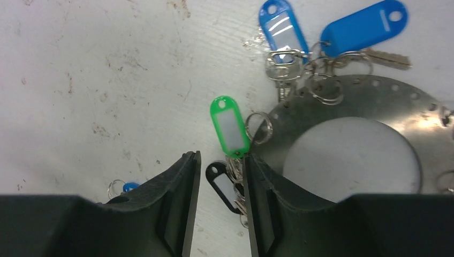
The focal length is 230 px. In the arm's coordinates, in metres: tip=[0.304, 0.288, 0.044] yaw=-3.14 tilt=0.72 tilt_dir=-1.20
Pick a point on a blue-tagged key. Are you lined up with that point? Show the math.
Blue-tagged key: pixel (376, 23)
Spot straight below the gripper: (234, 143)
Gap right in the image ≈ 0.087 m
Gap up in the image ≈ 0.082 m
Image right, in the arm's axes = (cos(yaw), sin(yaw)) = (cos(-3.14), sin(-3.14)) = (-1.000, -0.002)
Image up, in the arm's axes = (-sin(yaw), cos(yaw)) = (0.002, -1.000)
Move = gap right × image right + gap up × image up = 0.087 × (-1.000, -0.002) + 0.082 × (0.002, -1.000) = (-0.087, -0.082) m
Goal = tip + move = (0.304, 0.288) + (-0.087, -0.082) = (0.217, 0.206) m
Length of the move = √((-0.087)² + (-0.082)²) = 0.120 m
Lined up (within 0.02 m)? 0.120 ≥ 0.02, so no
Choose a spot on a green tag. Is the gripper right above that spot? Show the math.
Green tag: pixel (224, 110)
Spot straight below the gripper: (234, 143)
Gap right in the image ≈ -0.008 m
Gap up in the image ≈ 0.026 m
Image right, in the arm's axes = (cos(yaw), sin(yaw)) = (cos(-3.14), sin(-3.14)) = (-1.000, -0.002)
Image up, in the arm's axes = (-sin(yaw), cos(yaw)) = (0.002, -1.000)
Move = gap right × image right + gap up × image up = -0.008 × (-1.000, -0.002) + 0.026 × (0.002, -1.000) = (0.008, -0.026) m
Goal = tip + move = (0.304, 0.288) + (0.008, -0.026) = (0.312, 0.262) m
Length of the move = √(0.008² + (-0.026)²) = 0.027 m
Lined up (within 0.02 m)? 0.027 ≥ 0.02, so no
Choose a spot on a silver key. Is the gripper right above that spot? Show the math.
Silver key: pixel (394, 61)
Spot straight below the gripper: (234, 143)
Gap right in the image ≈ 0.100 m
Gap up in the image ≈ 0.060 m
Image right, in the arm's axes = (cos(yaw), sin(yaw)) = (cos(-3.14), sin(-3.14)) = (-1.000, -0.002)
Image up, in the arm's axes = (-sin(yaw), cos(yaw)) = (0.002, -1.000)
Move = gap right × image right + gap up × image up = 0.100 × (-1.000, -0.002) + 0.060 × (0.002, -1.000) = (-0.100, -0.060) m
Goal = tip + move = (0.304, 0.288) + (-0.100, -0.060) = (0.204, 0.228) m
Length of the move = √((-0.100)² + (-0.060)²) = 0.117 m
Lined up (within 0.02 m)? 0.117 ≥ 0.02, so no
